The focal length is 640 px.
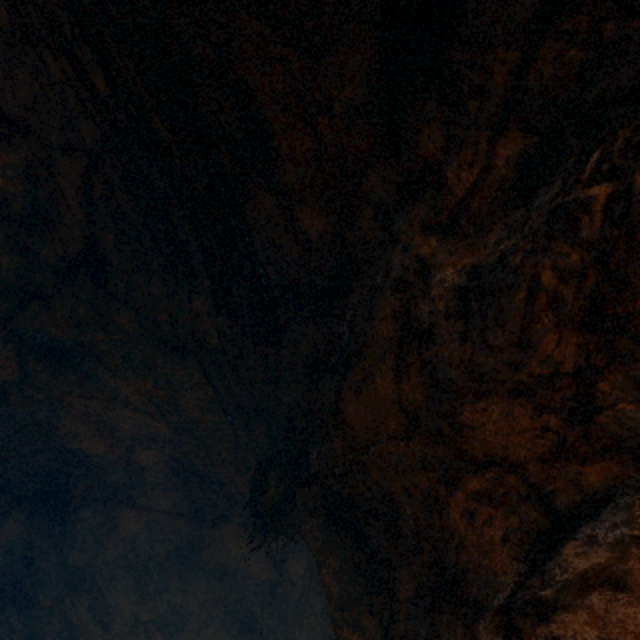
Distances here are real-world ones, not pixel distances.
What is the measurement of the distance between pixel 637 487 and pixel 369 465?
4.87 ft

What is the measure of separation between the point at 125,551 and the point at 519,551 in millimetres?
7709

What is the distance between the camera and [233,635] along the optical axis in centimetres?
888

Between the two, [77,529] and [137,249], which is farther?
[77,529]

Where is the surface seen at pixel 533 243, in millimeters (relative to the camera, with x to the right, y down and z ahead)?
(775, -257, 2656)

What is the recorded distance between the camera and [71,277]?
231 inches

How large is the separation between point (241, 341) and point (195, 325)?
0.46m

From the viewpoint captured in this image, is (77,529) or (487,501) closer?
(487,501)

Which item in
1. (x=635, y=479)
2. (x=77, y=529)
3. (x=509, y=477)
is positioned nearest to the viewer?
(x=635, y=479)

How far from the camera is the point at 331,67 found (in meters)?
3.43

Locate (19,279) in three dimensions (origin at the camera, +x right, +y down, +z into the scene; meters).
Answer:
(-2.77, -0.38, 5.73)

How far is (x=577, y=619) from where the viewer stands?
2.10 m

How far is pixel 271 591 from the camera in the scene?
9363mm

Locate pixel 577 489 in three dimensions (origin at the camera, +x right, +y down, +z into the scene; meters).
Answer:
(0.97, 0.66, 2.54)

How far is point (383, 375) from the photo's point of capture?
345 cm

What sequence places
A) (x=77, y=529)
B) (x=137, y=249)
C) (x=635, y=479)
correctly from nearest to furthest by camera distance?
(x=635, y=479)
(x=137, y=249)
(x=77, y=529)

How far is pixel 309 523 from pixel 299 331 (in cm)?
162

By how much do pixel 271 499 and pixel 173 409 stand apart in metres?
2.58

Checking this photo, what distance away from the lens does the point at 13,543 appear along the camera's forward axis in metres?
8.48

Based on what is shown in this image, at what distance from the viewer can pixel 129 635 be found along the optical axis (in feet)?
28.1

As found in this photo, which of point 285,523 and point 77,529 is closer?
point 285,523

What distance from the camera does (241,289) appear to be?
5752 mm

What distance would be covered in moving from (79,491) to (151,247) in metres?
4.51
